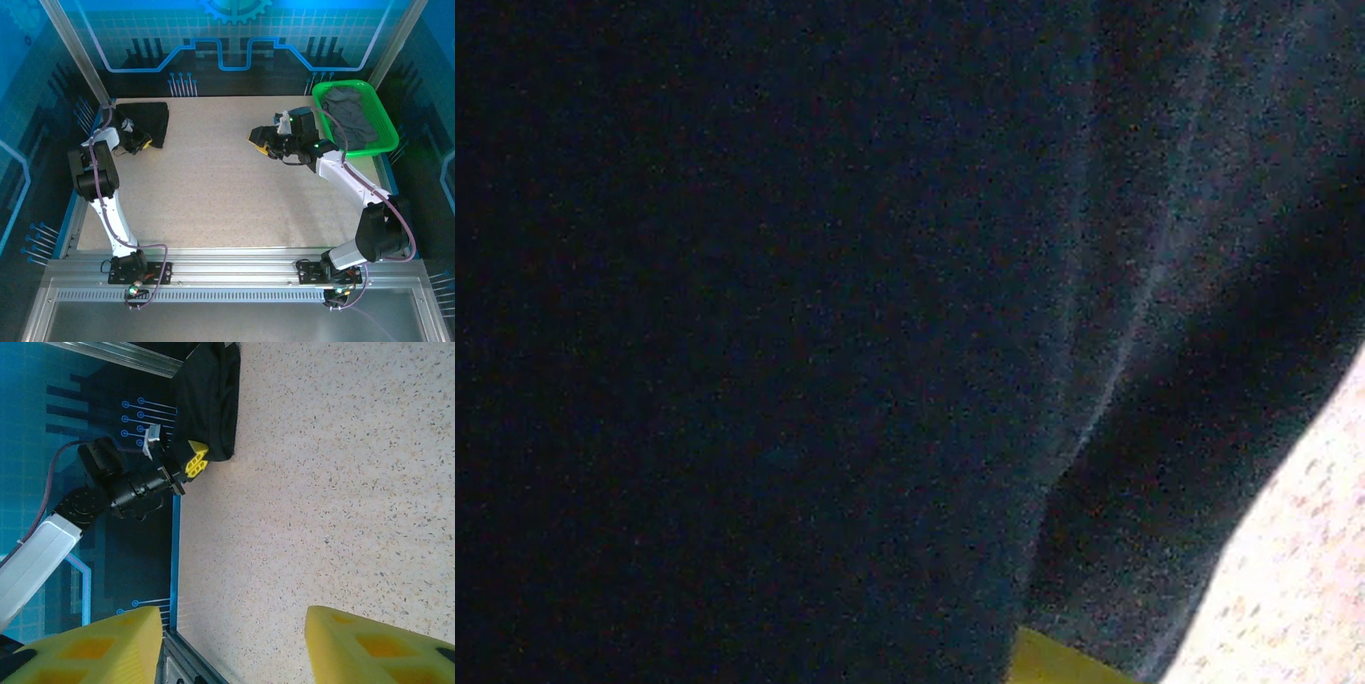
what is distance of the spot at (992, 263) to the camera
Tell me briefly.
Around 6.5cm.

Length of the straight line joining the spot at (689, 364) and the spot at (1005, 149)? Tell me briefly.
About 3.1cm.

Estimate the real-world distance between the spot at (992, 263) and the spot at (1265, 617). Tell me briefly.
Approximately 20.3cm.

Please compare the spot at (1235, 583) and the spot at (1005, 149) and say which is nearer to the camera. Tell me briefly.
The spot at (1005, 149) is closest.

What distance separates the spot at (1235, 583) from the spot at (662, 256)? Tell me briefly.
I get 20.1cm.

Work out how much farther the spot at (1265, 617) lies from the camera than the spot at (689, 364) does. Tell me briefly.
17.9cm more distance.

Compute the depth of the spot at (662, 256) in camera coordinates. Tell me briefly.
The camera is 5.0cm from the spot at (662, 256).

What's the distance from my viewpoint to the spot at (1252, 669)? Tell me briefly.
The depth is 23.2cm.

